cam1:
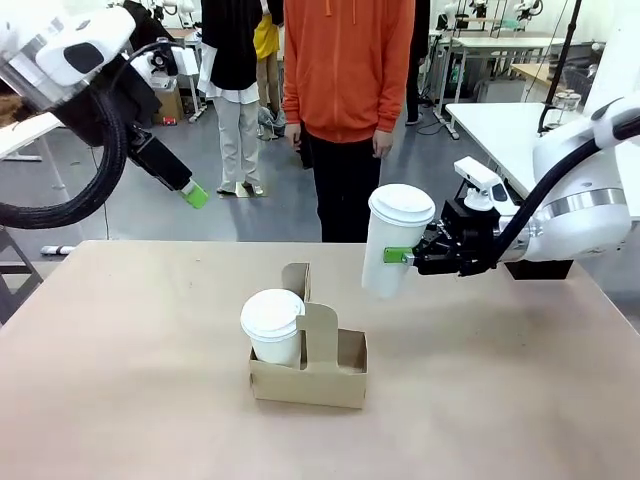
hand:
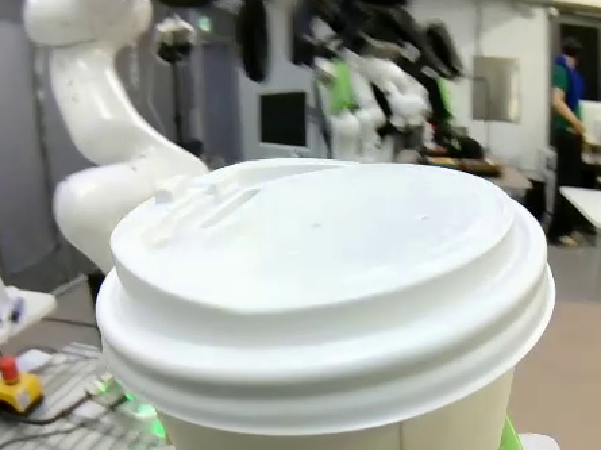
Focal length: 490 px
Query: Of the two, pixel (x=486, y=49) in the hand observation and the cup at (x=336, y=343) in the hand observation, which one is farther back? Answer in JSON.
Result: {"result": "pixel (x=486, y=49) in the hand observation"}
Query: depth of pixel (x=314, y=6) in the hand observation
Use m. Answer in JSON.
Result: {"result_m": 0.37}
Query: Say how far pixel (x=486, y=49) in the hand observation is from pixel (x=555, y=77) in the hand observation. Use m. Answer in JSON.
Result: {"result_m": 2.24}
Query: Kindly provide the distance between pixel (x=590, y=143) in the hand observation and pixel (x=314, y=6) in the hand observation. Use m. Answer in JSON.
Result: {"result_m": 4.64}
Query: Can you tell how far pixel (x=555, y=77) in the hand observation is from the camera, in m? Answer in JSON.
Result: {"result_m": 3.65}
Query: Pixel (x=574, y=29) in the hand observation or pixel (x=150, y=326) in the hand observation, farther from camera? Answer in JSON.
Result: {"result": "pixel (x=574, y=29) in the hand observation"}
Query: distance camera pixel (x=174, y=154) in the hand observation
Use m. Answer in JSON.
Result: {"result_m": 0.73}
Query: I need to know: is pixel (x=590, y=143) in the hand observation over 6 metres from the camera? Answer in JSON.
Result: {"result": false}
